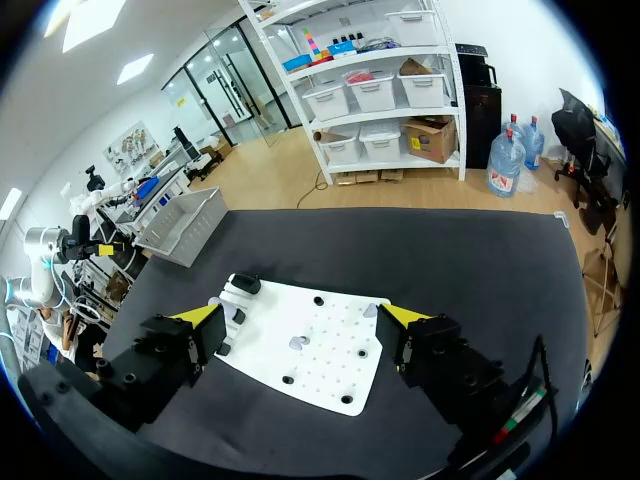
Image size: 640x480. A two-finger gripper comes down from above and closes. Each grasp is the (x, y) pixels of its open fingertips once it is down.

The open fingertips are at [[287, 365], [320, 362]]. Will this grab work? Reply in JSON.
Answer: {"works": false, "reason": "misses"}

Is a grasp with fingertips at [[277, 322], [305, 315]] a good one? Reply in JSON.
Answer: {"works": false, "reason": "misses"}

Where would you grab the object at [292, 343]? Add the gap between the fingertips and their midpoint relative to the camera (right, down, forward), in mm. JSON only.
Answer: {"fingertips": [[286, 347], [317, 341]], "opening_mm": 44, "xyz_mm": [-8, 146, 249]}

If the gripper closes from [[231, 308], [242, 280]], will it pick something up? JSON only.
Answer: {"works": false, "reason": "finger_hits_object"}

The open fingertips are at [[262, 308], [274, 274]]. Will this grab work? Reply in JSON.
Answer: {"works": false, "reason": "slips"}

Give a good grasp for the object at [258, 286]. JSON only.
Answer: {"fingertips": [[242, 302], [258, 272]]}

